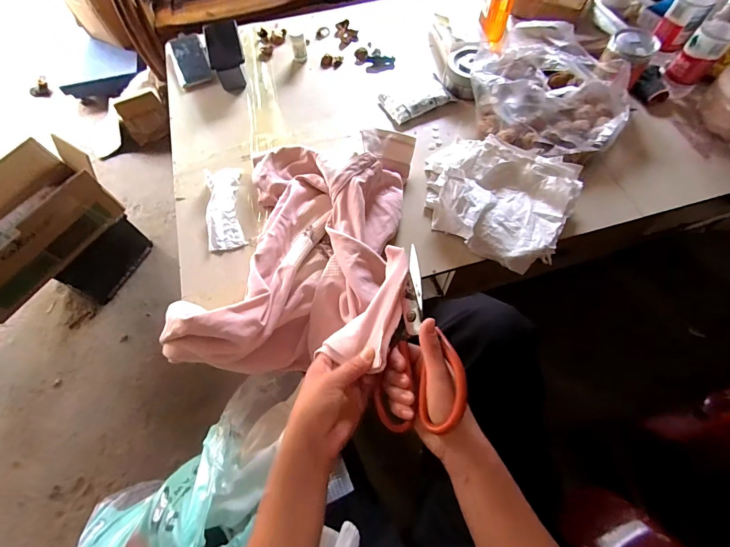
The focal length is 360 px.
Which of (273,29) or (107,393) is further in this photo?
(107,393)

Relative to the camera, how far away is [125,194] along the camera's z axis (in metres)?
1.20

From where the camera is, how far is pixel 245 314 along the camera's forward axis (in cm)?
51.7

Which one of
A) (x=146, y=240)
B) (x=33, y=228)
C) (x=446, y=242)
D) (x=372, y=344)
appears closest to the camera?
(x=372, y=344)

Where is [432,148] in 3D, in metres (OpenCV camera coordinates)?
(0.130, -0.240, 0.693)

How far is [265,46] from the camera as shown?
2.696ft

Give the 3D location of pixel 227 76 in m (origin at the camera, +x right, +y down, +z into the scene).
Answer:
(-0.287, -0.411, 0.750)

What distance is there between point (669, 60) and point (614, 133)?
0.921 feet

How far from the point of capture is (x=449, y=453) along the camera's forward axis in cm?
35.1

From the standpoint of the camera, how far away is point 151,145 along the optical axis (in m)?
1.28

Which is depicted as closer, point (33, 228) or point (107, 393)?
point (33, 228)

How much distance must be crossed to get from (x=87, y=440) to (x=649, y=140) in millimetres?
1426

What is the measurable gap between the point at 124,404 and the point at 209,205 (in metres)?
0.69

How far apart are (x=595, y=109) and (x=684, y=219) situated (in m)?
0.51

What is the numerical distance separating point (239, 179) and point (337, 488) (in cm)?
54.6

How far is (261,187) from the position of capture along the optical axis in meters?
0.64

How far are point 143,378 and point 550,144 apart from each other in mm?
1119

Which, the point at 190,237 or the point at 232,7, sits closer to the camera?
the point at 190,237

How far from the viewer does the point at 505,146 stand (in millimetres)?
627

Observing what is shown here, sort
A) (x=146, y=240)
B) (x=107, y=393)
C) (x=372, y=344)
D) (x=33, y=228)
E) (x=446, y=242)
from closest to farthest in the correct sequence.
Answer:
(x=372, y=344) → (x=446, y=242) → (x=33, y=228) → (x=107, y=393) → (x=146, y=240)

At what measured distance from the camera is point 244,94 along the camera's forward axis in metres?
0.77

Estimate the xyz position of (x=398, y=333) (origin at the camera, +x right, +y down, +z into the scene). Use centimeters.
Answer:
(3.8, 6.9, 41.3)

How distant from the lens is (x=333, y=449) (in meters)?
0.36
